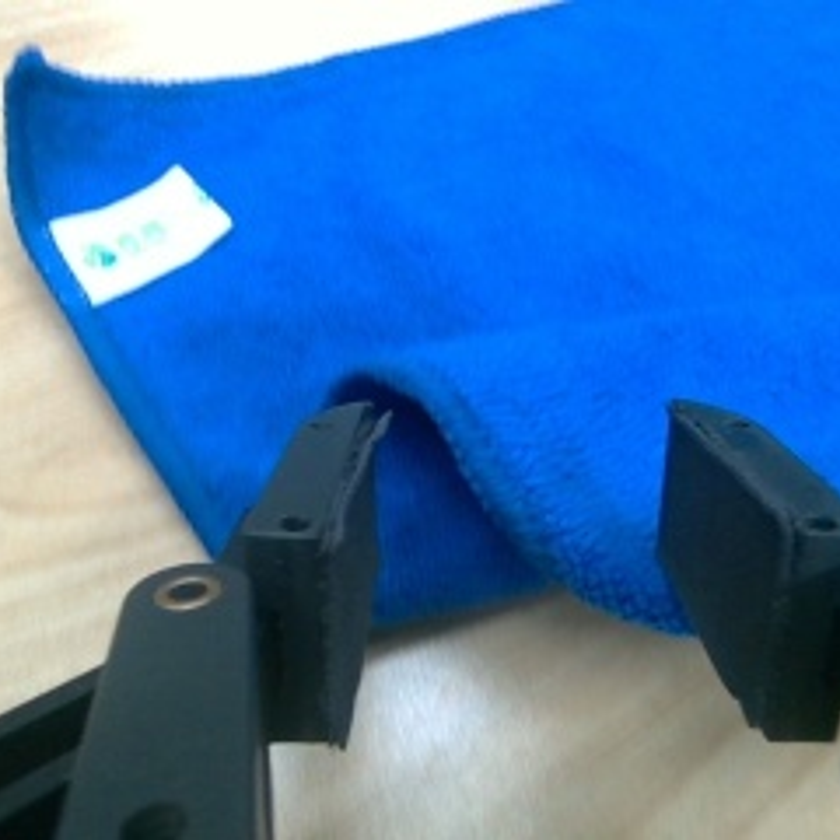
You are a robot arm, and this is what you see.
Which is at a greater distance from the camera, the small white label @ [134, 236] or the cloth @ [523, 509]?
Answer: The small white label is the more distant one.
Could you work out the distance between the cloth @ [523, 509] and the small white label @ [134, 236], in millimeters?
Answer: Approximately 111 millimeters.
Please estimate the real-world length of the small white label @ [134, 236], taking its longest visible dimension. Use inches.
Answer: Maybe 1.4 inches.
